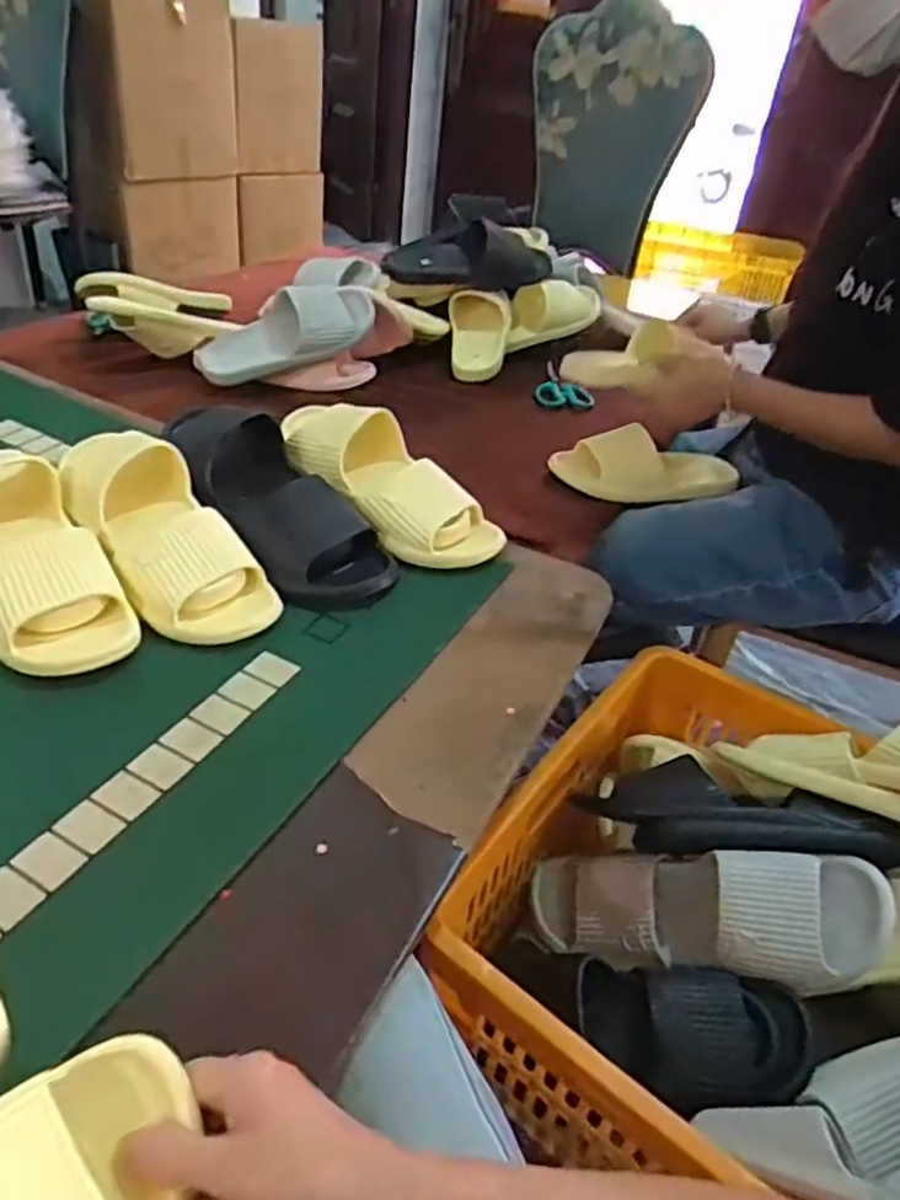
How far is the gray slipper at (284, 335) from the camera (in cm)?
108.5
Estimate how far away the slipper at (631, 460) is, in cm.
91.9
